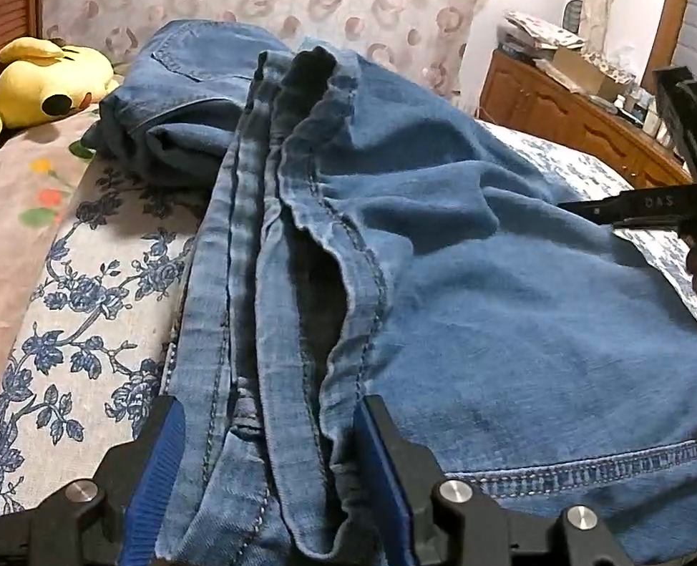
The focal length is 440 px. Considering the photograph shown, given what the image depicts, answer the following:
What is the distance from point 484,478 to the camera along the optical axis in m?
0.125

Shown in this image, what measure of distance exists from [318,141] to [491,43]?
2285 millimetres

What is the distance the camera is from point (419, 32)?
1.876 m

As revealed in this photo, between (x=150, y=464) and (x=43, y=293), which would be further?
(x=43, y=293)

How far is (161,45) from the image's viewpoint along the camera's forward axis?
12.23 inches

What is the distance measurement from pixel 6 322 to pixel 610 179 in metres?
0.786

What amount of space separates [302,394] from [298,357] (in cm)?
1.2

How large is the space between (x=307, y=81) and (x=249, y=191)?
5.7 cm

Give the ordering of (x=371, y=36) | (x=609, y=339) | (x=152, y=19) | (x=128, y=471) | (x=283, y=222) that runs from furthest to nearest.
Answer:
1. (x=371, y=36)
2. (x=152, y=19)
3. (x=609, y=339)
4. (x=283, y=222)
5. (x=128, y=471)

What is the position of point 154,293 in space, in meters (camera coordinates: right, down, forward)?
(-0.083, 0.004, 0.179)

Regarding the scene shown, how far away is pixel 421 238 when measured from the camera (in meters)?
0.182

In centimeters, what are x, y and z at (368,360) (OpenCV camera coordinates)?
(0.7, 2.4, 13.5)

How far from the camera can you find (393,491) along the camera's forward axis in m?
0.080

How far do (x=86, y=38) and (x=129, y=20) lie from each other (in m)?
0.218

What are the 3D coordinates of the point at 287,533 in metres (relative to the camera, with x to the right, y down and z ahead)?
(-0.014, 0.064, 0.100)

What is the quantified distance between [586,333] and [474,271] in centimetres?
5.9

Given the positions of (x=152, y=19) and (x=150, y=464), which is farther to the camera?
(x=152, y=19)

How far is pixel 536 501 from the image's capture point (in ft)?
0.402

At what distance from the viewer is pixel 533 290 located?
18.8cm

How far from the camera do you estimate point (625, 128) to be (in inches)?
54.00

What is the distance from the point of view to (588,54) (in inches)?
65.36

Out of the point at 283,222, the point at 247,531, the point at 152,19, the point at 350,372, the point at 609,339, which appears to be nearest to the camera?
the point at 247,531

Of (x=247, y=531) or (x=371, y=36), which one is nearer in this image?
(x=247, y=531)
